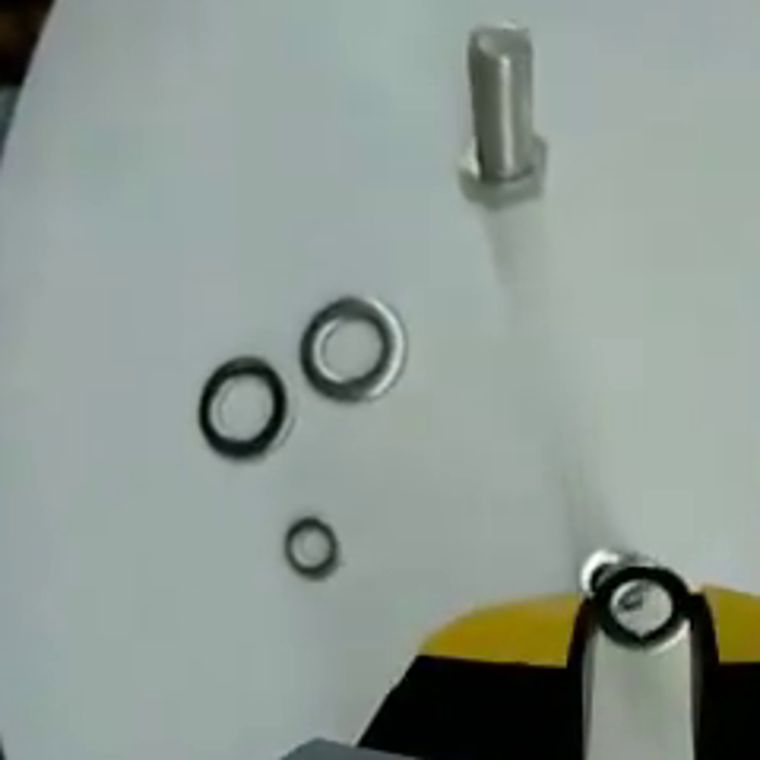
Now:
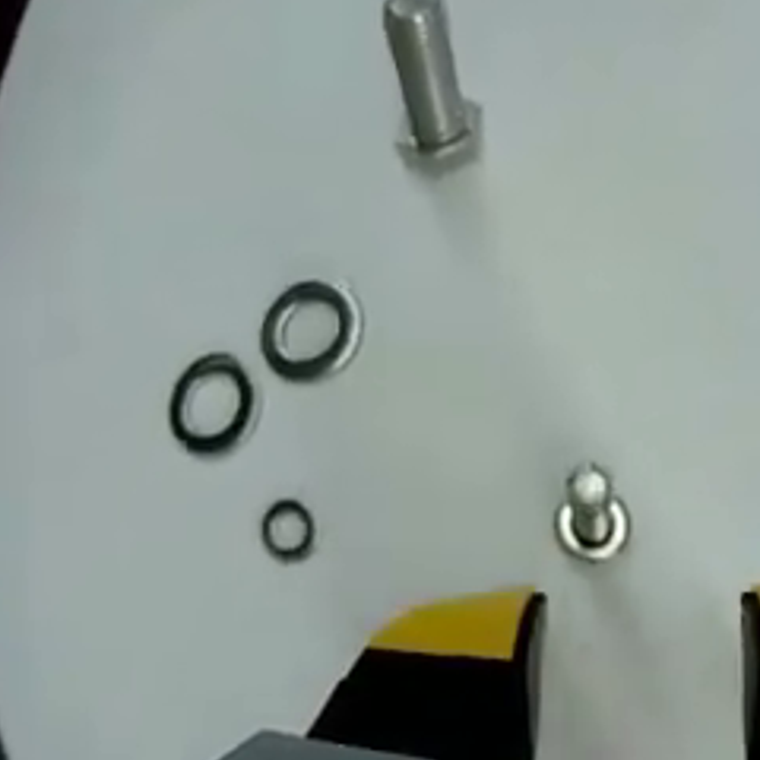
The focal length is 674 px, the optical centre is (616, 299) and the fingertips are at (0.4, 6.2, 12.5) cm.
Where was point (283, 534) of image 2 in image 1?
[306, 551]
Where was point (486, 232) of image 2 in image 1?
[538, 271]
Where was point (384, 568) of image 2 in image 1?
[404, 589]
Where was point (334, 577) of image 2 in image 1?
[353, 597]
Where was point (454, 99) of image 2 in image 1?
[524, 136]
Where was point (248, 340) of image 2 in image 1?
[286, 349]
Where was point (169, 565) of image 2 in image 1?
[185, 564]
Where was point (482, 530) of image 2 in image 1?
[502, 557]
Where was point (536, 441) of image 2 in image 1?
[561, 475]
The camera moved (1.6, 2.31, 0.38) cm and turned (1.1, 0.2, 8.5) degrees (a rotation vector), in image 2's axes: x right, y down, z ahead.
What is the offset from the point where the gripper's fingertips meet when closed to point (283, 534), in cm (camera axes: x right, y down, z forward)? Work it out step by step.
Same point in image 1: (306, 551)
Lens distortion: too large to triangulate
Depth by eye: about 17.4 cm
Right of the camera: about -9.9 cm
Down from the camera: about 7.0 cm
From the fingertips = (right, down, depth) - fingertips = (-9.9, 7.0, 17.4) - (0.4, 6.2, 12.5) = (-10.3, 0.8, 4.9) cm
Would the fingertips close on that exact spot? no
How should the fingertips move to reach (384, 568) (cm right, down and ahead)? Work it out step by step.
Same point in image 1: (404, 589)
Lens distortion: too large to triangulate
Depth by eye: about 17.1 cm
Right of the camera: about -6.5 cm
Down from the camera: about 7.6 cm
From the fingertips = (right, down, depth) - fingertips = (-6.5, 7.6, 17.1) - (0.4, 6.2, 12.5) = (-6.9, 1.4, 4.6) cm
Would the fingertips close on that exact spot? no
